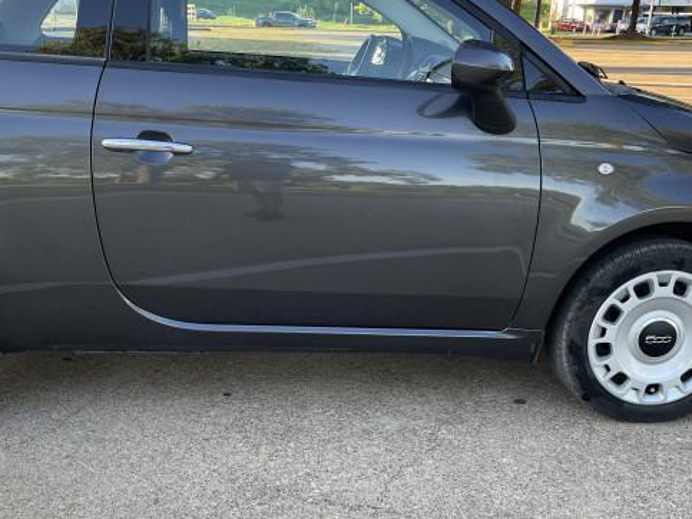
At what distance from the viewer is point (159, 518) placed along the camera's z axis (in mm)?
2622

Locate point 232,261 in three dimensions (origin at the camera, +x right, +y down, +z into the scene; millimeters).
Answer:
(-395, 8, 3071)

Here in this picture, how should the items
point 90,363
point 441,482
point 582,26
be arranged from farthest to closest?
1. point 582,26
2. point 90,363
3. point 441,482

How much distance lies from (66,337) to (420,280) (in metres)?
1.28

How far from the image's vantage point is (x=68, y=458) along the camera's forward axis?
2.95m

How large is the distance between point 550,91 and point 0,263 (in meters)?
2.00

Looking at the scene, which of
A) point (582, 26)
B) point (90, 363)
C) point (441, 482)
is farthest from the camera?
point (582, 26)

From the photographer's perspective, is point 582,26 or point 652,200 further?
point 582,26

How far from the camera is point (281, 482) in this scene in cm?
286

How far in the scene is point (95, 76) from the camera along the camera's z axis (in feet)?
9.69

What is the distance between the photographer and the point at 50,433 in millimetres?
3118

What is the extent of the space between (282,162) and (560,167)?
95 cm

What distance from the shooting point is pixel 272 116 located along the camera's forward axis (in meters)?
2.99

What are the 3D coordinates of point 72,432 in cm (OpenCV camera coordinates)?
(-99, 63, 314)

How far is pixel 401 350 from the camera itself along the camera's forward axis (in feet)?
10.8

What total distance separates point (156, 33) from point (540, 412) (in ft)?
6.56

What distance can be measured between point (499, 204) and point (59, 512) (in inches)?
69.3

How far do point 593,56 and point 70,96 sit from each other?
27.3 m

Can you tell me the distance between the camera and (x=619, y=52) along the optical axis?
31.5 metres

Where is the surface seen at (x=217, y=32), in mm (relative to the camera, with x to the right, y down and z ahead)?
(-445, -779, 3061)

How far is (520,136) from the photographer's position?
3106 millimetres

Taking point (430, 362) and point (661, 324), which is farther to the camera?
point (430, 362)

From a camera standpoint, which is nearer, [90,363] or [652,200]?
[652,200]
